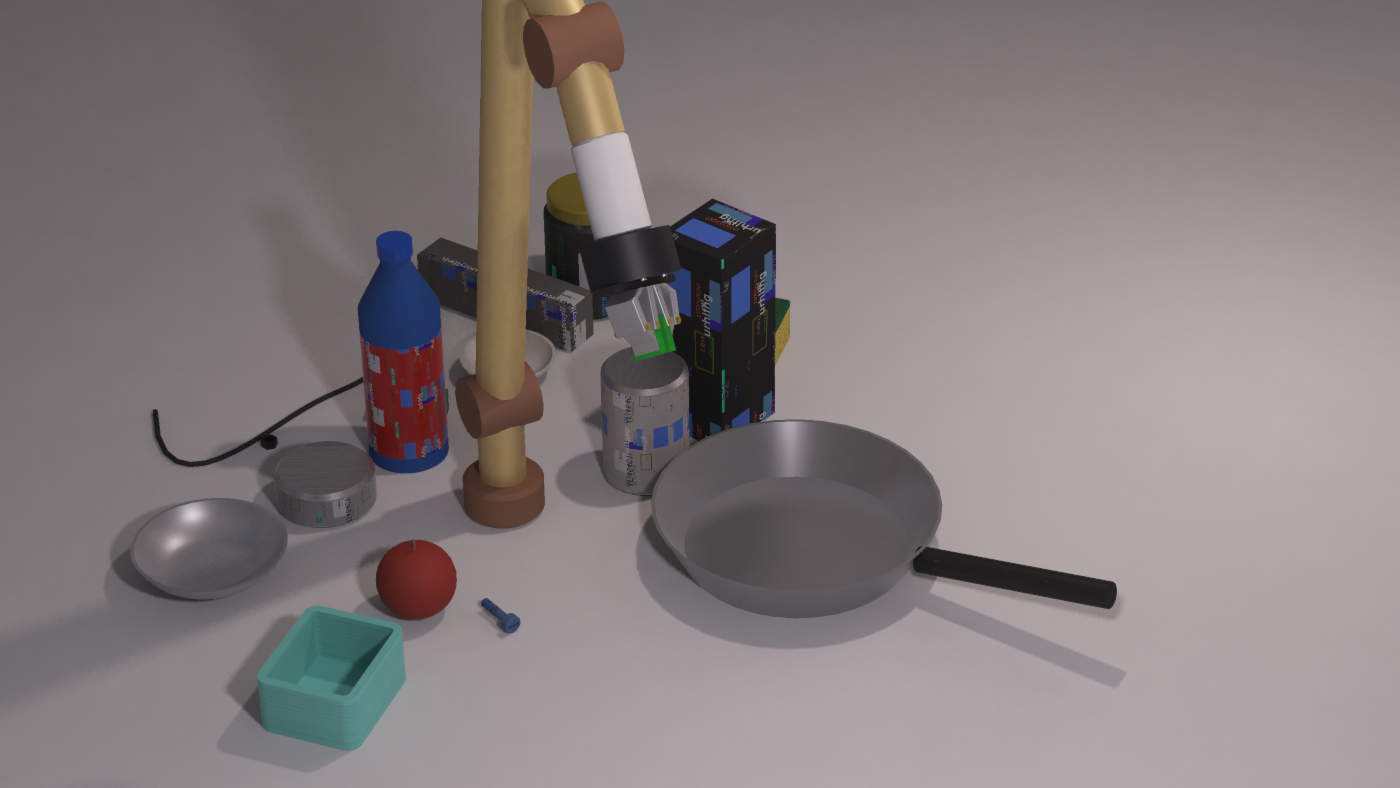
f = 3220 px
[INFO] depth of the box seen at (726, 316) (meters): 2.7
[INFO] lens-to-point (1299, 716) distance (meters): 2.5
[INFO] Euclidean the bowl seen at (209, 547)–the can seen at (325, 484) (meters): 0.1
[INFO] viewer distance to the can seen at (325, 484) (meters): 2.7
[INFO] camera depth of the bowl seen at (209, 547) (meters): 2.7
